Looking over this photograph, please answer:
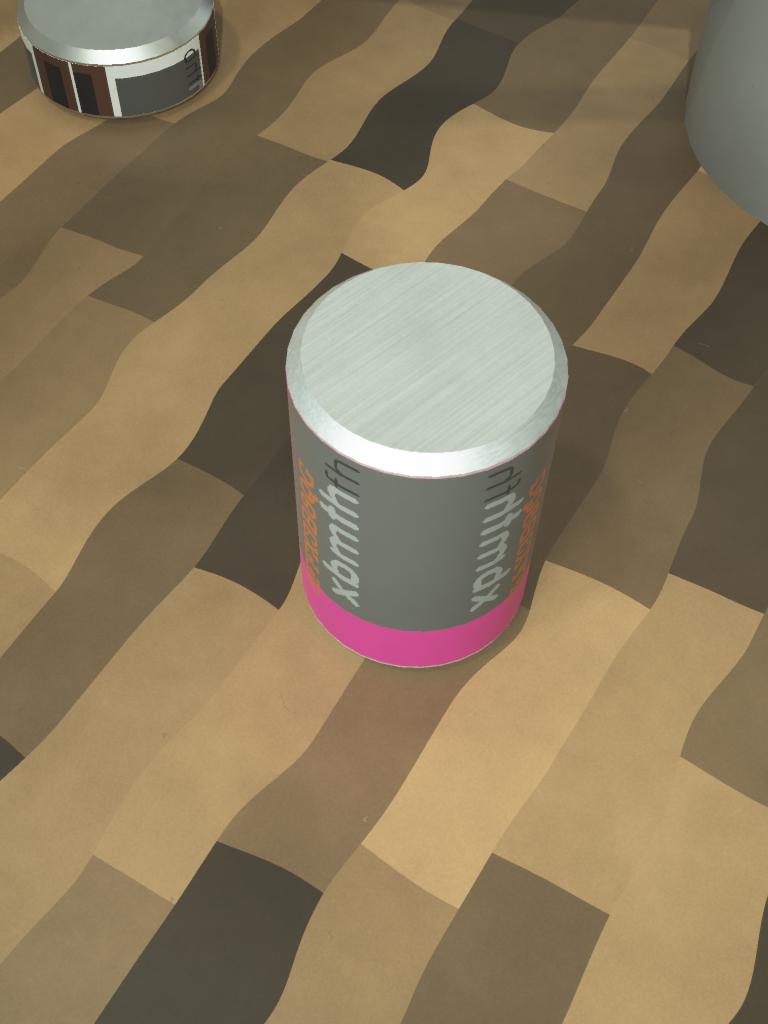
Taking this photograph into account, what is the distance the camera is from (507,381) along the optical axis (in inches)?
12.29

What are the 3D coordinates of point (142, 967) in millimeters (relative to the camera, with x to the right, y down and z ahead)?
(-66, 125, 335)

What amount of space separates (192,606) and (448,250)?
18.9 centimetres

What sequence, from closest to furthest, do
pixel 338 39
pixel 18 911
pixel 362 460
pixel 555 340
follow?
pixel 362 460, pixel 555 340, pixel 18 911, pixel 338 39

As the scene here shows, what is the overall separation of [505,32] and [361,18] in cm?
6.9

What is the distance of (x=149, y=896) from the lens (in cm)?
34.6

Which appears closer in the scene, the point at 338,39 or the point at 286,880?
the point at 286,880

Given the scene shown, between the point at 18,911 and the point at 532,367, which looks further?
the point at 18,911

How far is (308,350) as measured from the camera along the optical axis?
31.7 centimetres

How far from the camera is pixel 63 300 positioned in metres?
0.477

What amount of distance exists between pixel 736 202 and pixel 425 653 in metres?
0.259

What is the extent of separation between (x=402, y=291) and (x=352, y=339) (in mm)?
22

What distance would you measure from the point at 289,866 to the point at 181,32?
0.353 m

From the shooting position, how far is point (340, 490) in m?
0.317

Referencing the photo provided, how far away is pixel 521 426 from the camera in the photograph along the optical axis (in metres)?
0.304

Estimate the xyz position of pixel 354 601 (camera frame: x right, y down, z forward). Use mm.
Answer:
(-9, 26, 360)

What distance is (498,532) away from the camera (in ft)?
1.085

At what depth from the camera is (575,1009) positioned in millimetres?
331

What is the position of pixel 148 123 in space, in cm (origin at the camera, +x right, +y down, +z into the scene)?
(-10.3, -17.1, 53.7)

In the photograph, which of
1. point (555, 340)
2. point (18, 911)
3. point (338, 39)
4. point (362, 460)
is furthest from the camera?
point (338, 39)

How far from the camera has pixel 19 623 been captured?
1.297 feet

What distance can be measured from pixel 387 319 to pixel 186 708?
140 millimetres

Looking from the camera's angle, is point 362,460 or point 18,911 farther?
point 18,911
